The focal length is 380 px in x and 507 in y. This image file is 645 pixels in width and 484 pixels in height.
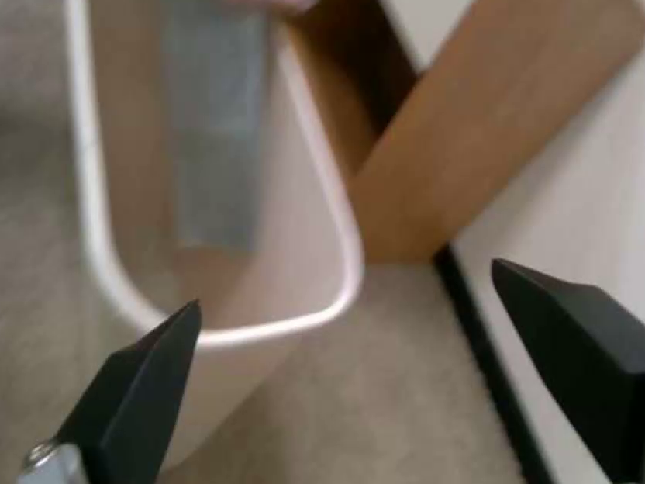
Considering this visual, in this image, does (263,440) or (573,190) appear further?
(573,190)

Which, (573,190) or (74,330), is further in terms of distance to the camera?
(573,190)

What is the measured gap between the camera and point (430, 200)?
0.598 m

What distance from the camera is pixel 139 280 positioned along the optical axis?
0.440m

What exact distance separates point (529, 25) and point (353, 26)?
0.481 m

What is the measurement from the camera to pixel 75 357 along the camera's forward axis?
37.7cm

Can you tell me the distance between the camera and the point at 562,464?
58.6 cm

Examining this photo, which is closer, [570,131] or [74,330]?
[74,330]

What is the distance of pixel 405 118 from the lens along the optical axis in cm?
43.8

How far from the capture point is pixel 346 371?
0.551 meters

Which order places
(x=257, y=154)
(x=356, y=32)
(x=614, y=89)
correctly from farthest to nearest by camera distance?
(x=356, y=32)
(x=614, y=89)
(x=257, y=154)

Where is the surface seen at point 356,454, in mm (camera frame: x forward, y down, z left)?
(500, 211, -44)

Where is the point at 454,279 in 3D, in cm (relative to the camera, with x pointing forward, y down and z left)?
(74.1, 5.6, -25.9)

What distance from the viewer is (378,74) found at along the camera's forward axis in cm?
84.2

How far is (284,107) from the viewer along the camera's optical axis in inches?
11.19

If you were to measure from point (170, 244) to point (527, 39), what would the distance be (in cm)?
45.5

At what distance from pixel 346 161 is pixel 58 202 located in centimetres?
40.5

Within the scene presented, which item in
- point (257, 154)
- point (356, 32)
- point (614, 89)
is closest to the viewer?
point (257, 154)

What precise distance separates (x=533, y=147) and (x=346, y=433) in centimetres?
44.2

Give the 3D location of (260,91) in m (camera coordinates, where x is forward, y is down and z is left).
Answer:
(0.312, -0.094, 0.051)

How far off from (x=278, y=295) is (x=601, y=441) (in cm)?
24.1

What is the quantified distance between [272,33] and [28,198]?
0.324 meters

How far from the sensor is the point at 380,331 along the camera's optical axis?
621 millimetres
